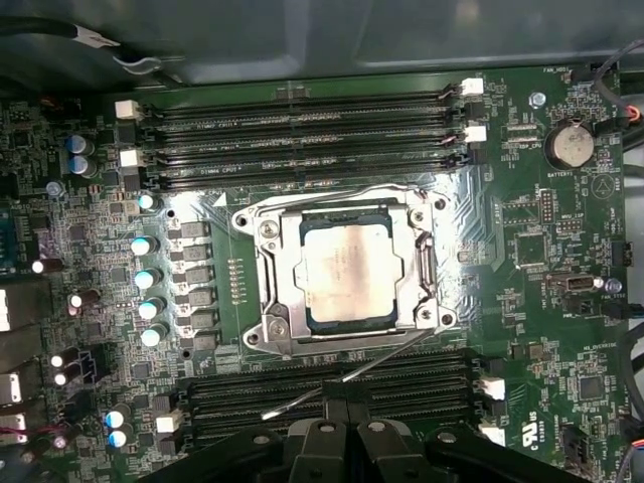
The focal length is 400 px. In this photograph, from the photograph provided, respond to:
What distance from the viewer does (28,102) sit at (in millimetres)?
179

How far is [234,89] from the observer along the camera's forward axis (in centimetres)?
18.3

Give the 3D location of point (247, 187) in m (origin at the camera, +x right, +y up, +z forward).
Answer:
(-0.034, 0.028, 0.187)

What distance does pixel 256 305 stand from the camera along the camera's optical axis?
0.190 meters

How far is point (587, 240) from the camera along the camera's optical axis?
0.200 metres

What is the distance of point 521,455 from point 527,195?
0.140 m

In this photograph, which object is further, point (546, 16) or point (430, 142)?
point (430, 142)

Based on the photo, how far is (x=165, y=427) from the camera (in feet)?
0.565

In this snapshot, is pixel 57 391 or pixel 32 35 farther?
pixel 57 391

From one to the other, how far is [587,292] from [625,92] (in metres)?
0.111

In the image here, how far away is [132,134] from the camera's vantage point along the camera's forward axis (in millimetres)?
164

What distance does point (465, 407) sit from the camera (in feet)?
0.636

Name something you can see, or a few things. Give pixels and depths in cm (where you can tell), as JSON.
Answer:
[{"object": "thin metal socket lever", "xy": [353, 374]}, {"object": "cpu", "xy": [347, 273], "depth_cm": 18.4}, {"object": "green motherboard", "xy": [523, 252], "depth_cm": 19.8}]

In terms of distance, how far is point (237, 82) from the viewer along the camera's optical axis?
7.29 inches

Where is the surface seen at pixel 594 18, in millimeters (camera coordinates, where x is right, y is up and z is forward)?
(106, 89, 153)

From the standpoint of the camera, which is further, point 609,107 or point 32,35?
point 609,107

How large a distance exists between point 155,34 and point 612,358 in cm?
25.9

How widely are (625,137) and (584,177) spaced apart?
0.038m
